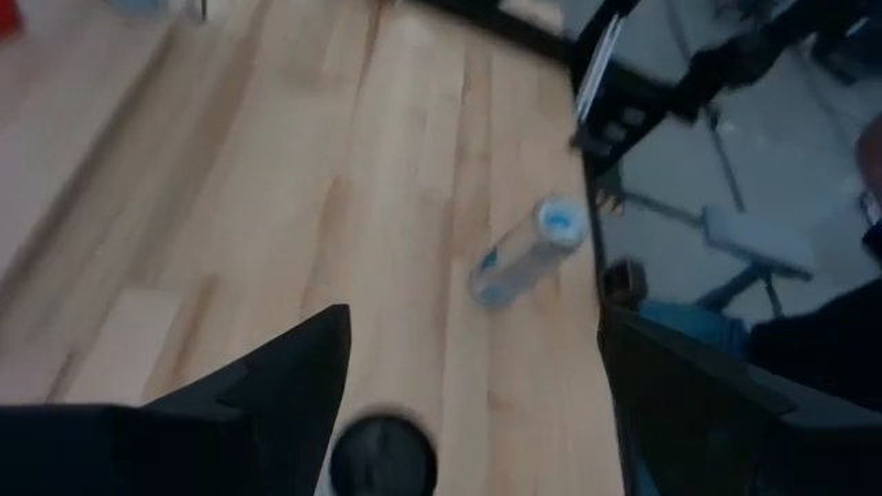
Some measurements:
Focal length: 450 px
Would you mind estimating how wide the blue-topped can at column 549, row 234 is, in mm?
~50 mm
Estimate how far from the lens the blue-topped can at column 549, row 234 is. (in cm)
~36.7 cm
